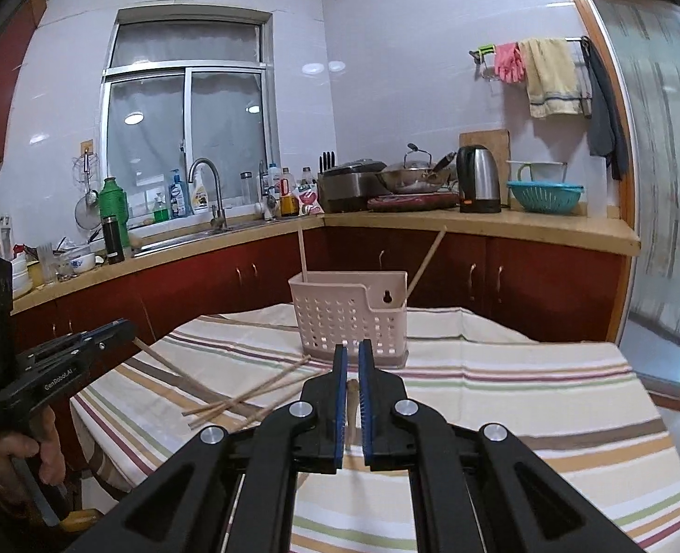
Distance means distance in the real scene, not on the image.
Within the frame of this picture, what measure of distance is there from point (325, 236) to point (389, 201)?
1.049ft

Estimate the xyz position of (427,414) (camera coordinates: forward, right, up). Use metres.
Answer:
(0.071, 0.024, -0.038)

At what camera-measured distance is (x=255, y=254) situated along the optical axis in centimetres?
103.6

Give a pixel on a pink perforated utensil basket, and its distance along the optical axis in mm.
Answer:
(351, 316), 434 mm

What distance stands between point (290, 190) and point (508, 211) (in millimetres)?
1095

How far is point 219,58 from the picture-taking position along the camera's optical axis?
139.9cm

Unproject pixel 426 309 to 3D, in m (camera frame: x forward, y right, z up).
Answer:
(0.671, 0.210, -0.081)

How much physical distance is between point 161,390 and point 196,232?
115.1 cm

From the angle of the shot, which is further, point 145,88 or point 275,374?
point 145,88

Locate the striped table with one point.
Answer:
[537,410]

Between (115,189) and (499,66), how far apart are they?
5.394ft

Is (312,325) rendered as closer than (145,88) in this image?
Yes

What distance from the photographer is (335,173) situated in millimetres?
1267

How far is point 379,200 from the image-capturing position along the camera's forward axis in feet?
3.66

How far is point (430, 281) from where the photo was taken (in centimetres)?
85.9

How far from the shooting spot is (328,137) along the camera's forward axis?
1.81 meters

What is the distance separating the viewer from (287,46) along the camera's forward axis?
147.4cm

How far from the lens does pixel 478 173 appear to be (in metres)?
0.79
